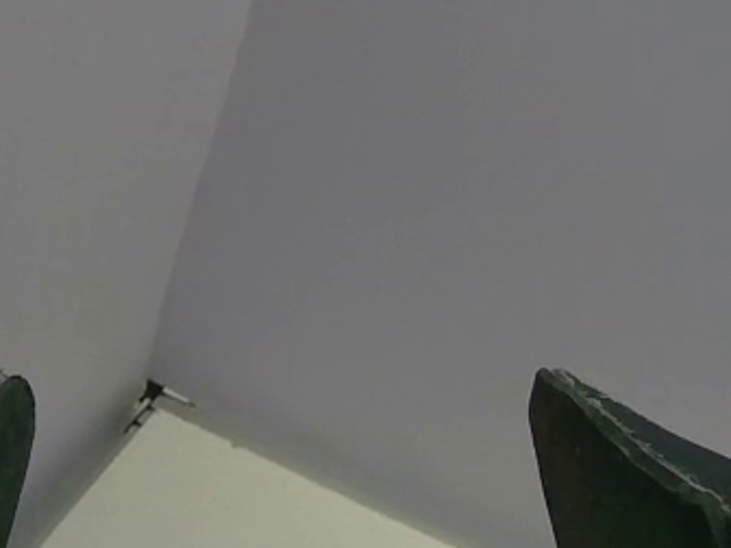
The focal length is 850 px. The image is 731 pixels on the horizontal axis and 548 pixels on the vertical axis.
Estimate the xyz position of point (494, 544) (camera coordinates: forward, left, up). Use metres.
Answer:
(0.886, -0.132, -0.279)

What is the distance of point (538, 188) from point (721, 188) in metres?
0.14

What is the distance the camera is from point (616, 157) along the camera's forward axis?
70.4 centimetres

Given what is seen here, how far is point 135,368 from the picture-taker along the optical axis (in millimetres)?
874

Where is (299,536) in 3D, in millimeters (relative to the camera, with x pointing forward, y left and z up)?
(806, 63, -247)

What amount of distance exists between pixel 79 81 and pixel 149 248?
26.5cm

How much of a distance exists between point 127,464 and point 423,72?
0.46 metres

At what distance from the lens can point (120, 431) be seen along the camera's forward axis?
34.51 inches

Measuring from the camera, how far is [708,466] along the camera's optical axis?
103 mm

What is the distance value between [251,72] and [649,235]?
37.6 centimetres

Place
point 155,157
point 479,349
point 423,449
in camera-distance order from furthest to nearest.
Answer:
1. point 423,449
2. point 479,349
3. point 155,157

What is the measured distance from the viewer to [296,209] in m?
0.80

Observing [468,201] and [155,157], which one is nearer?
[155,157]

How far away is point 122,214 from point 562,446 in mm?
590

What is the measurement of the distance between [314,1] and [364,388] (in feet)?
1.24

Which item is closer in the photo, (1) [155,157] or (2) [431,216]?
(1) [155,157]

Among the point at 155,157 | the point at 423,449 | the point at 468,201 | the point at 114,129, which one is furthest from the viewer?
the point at 423,449

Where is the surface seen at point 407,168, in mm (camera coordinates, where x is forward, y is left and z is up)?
(756, -37, 94)

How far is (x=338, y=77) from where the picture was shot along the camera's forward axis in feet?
2.43

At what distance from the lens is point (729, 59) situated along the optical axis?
2.144ft

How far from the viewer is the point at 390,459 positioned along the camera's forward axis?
88.4cm

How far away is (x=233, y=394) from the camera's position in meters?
0.91

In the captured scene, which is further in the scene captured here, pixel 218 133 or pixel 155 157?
pixel 218 133
